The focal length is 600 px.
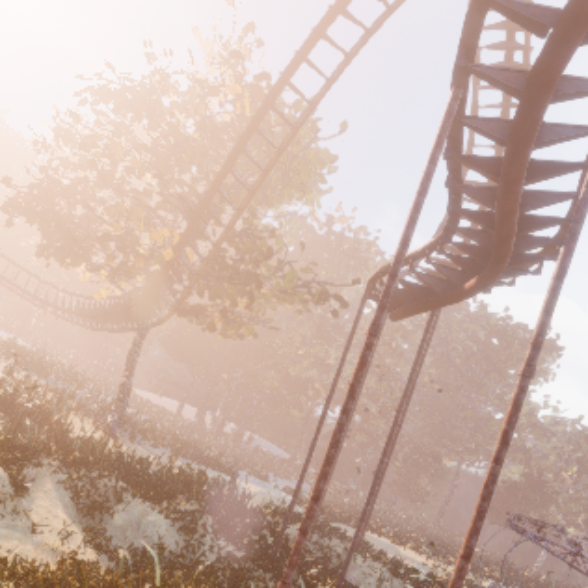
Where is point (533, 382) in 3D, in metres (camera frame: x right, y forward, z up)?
(27.02, 74.57, -11.08)

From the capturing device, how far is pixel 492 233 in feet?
40.8

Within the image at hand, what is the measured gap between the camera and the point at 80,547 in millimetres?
11183

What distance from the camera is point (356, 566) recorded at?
72.5 feet

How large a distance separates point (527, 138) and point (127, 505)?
11.5 metres

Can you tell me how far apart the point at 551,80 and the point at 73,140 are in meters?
28.1

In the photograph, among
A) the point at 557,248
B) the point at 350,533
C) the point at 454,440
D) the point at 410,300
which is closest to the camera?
the point at 557,248

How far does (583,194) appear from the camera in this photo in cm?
938

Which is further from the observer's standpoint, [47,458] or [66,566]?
[47,458]

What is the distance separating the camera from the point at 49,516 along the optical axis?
40.1ft

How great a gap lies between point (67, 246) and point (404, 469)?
65.0 m

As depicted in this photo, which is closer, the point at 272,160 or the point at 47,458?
the point at 47,458

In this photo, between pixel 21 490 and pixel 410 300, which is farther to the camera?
pixel 410 300

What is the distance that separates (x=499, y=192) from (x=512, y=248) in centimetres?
219

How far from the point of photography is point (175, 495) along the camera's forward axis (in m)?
16.6

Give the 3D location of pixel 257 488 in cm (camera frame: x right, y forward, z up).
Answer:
(-237, 3724, -1270)

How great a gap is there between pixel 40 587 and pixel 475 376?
71.9m

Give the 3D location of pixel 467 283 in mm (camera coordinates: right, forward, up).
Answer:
(3910, 15125, 67)

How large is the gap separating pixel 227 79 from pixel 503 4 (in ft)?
87.6

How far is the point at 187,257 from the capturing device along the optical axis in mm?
26168

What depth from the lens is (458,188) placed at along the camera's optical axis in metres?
11.8

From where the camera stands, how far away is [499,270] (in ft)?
43.8

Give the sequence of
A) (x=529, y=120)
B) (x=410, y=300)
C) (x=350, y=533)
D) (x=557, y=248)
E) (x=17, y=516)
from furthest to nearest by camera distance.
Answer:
(x=350, y=533) > (x=410, y=300) > (x=557, y=248) > (x=17, y=516) > (x=529, y=120)
